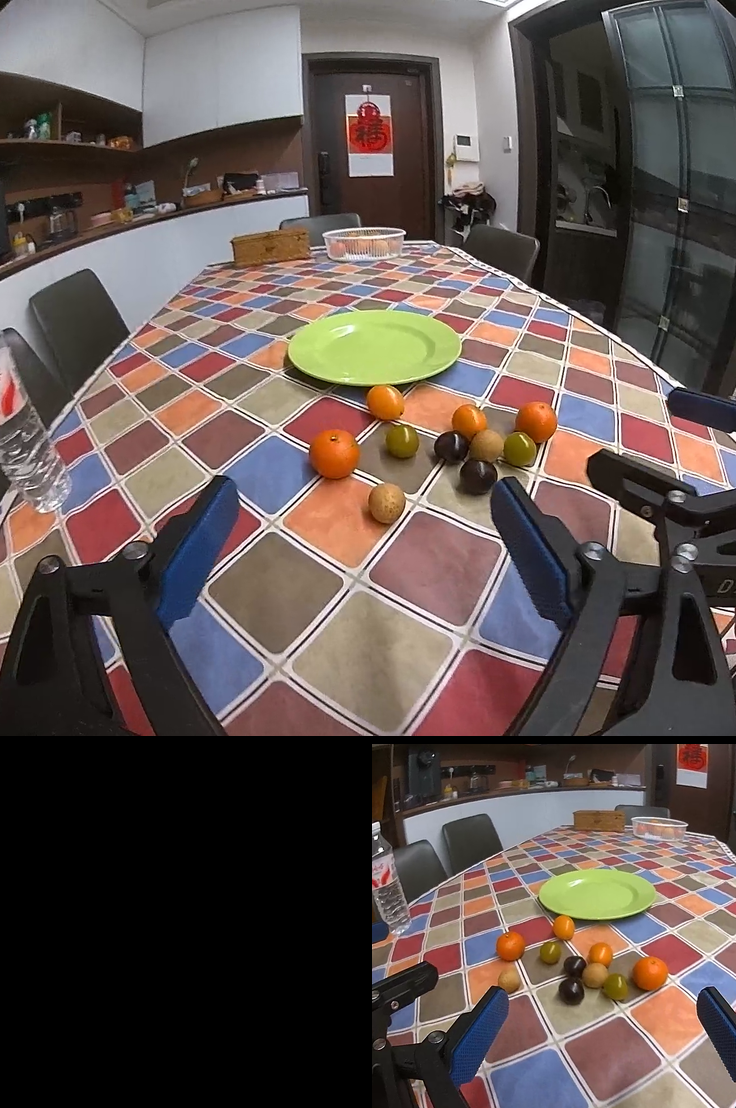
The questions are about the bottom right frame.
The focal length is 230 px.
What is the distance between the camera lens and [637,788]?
5.831ft

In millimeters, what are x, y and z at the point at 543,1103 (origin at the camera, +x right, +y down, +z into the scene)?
(-17, 145, 153)

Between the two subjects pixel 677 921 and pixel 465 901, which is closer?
pixel 677 921

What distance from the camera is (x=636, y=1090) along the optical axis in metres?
0.150

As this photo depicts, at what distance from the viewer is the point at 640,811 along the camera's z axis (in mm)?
1274

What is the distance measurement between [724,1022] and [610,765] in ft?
8.178

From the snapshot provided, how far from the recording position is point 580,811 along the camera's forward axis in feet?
3.548

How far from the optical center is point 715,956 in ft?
0.874

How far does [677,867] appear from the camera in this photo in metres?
0.570

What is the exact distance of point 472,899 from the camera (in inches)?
19.93

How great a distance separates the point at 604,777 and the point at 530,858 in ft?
5.905

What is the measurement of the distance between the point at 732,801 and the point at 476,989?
2.634 metres

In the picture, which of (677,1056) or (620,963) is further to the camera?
(620,963)

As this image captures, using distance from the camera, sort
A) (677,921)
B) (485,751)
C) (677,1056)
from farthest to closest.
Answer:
(485,751)
(677,921)
(677,1056)

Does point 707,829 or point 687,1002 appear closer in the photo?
point 687,1002

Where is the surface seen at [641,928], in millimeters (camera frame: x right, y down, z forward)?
(134, 5, 344)

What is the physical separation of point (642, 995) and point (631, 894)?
243 millimetres

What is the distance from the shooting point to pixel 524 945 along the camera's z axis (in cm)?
31.8

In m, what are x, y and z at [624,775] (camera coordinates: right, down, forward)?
(0.620, -1.477, 1.863)

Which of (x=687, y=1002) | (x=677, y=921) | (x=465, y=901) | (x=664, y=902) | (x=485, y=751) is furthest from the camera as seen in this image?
(x=485, y=751)

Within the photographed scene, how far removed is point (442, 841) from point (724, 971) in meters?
1.306

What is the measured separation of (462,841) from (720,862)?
3.952 feet

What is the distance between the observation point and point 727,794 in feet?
5.420
